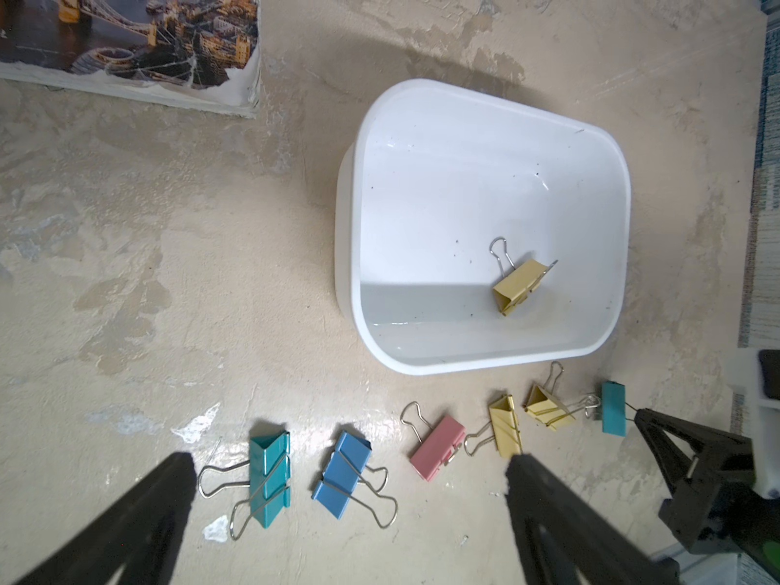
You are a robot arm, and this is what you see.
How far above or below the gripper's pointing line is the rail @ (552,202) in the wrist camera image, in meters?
This photo doesn't show any rail.

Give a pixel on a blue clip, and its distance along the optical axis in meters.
(342,474), 0.239 meters

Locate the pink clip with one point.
(438,448)

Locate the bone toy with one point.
I can't see the bone toy here.

